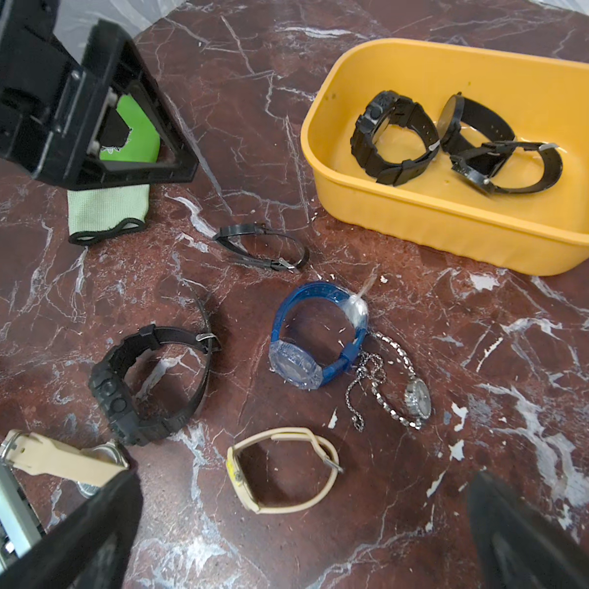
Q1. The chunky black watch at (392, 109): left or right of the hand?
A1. Right for the chunky black watch at (392, 109).

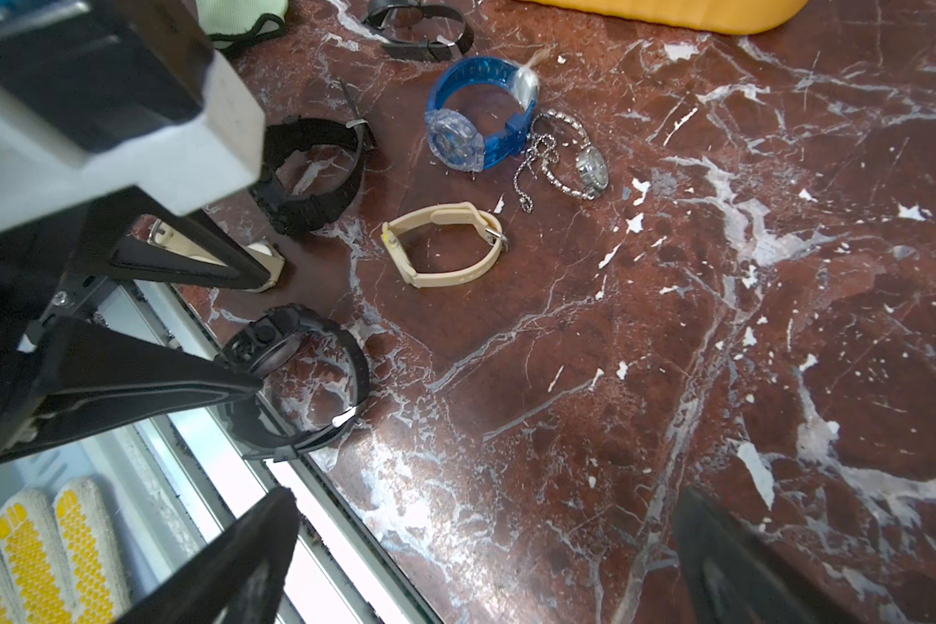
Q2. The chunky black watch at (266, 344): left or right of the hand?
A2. Left for the chunky black watch at (266, 344).

